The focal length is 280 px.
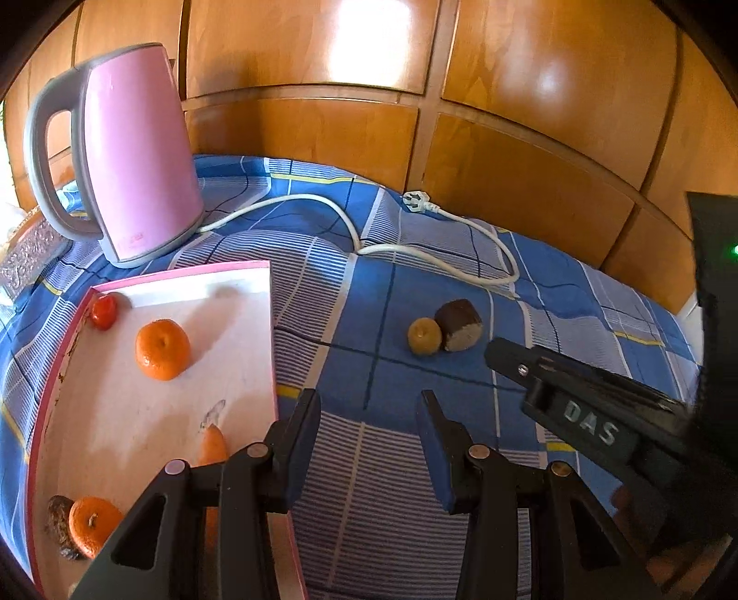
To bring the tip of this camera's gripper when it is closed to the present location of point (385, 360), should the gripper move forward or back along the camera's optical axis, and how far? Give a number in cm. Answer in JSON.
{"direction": "forward", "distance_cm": 6.9}

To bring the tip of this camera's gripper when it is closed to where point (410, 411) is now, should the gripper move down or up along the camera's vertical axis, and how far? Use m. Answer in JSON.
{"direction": "down", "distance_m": 0.023}

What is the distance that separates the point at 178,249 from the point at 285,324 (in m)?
0.16

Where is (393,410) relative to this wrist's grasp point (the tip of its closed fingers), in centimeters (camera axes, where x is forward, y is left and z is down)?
(4.4, -1.7, 2.2)

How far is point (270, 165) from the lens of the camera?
1.114 feet

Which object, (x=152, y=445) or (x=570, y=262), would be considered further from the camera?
(x=570, y=262)

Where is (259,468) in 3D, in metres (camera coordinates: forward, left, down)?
(0.070, 0.031, 0.042)

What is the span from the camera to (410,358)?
0.669ft

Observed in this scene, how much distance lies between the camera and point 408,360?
0.20m

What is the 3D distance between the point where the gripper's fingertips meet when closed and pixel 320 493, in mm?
62

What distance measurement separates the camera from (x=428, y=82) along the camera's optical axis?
0.842 ft

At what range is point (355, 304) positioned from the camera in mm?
232

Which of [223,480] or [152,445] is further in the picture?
[152,445]

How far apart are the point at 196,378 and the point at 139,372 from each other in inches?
2.02

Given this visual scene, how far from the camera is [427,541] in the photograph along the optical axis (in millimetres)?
118

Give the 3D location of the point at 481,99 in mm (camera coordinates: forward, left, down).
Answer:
(255, -146, -280)

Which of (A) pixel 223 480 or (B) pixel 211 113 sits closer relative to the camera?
(A) pixel 223 480

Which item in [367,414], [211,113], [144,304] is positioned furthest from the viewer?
[211,113]

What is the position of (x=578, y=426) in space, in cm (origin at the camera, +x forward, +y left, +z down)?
(6.3, -6.3, 3.1)

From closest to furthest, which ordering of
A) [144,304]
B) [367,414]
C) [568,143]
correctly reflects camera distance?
[367,414]
[144,304]
[568,143]

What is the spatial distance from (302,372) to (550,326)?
0.768ft

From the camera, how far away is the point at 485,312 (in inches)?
9.32

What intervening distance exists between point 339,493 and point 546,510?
0.363 feet

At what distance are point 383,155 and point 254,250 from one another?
225mm

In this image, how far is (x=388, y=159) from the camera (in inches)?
13.48

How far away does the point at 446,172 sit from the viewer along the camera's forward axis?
0.34 metres

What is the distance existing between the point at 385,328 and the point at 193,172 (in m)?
0.28
